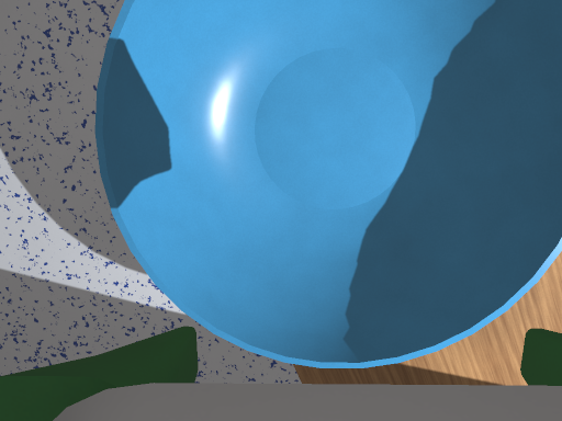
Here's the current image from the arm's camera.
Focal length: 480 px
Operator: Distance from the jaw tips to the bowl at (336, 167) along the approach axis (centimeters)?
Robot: 12.6
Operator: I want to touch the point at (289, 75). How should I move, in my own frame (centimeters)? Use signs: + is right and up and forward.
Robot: (-1.9, +7.3, +12.6)
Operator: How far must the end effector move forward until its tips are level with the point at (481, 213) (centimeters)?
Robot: 10.2
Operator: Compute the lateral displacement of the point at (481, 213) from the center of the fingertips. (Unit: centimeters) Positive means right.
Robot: +7.1
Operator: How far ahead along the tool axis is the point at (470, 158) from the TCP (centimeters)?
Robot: 11.4
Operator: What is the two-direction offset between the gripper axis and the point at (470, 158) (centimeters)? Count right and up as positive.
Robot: (+6.7, +3.4)
